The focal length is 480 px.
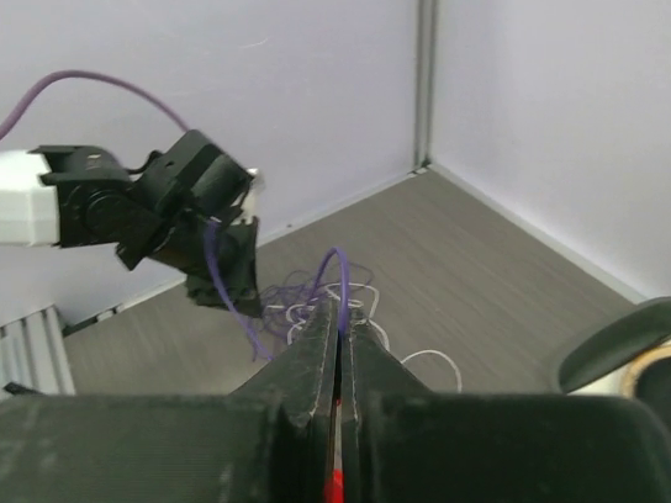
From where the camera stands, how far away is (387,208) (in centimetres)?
87.1

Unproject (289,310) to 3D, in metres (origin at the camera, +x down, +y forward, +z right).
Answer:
(0.087, 0.715, -0.068)

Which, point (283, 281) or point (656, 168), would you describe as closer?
point (656, 168)

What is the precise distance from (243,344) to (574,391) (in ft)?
1.392

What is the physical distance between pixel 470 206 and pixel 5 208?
69.9cm

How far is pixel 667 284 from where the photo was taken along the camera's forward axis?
2.110 ft

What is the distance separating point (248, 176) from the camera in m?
0.448

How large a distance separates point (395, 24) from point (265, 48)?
9.28 inches

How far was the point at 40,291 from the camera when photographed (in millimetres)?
743

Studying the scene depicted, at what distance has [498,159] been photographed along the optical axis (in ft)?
2.719

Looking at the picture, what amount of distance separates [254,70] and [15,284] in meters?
0.473

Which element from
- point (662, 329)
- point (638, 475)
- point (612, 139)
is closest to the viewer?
point (638, 475)

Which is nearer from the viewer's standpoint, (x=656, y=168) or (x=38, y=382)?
(x=656, y=168)

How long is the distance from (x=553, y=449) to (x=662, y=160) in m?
0.688

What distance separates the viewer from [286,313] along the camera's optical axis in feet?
2.334

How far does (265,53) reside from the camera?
0.719 metres

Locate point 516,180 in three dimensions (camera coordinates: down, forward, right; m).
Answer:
(-0.120, 0.813, 0.307)

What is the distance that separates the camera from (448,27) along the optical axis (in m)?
0.802

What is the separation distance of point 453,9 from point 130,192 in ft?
2.071

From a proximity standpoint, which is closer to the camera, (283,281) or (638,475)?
(638,475)

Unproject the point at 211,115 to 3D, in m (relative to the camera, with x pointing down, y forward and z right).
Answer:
(-0.203, 0.727, -0.184)

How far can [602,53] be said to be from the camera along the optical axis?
0.596 metres

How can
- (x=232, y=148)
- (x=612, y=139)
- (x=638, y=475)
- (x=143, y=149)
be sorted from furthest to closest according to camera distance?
(x=232, y=148) > (x=143, y=149) > (x=612, y=139) > (x=638, y=475)
